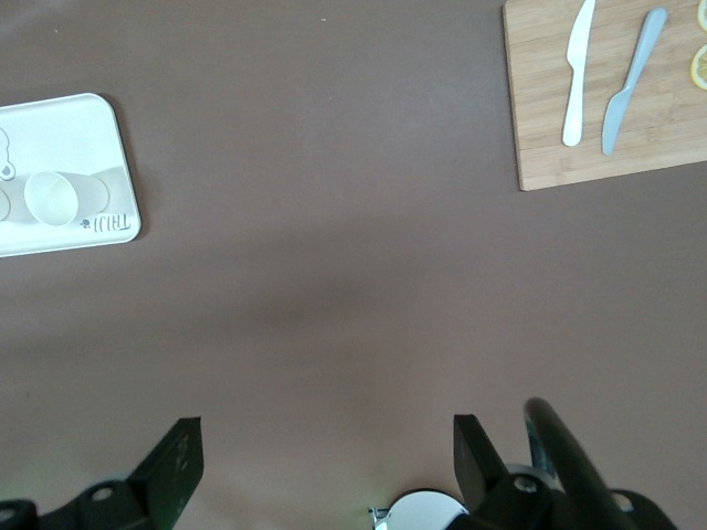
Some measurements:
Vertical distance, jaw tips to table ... 47.8 cm.
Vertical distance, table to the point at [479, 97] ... 0.0 cm.
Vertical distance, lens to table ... 62.0 cm.
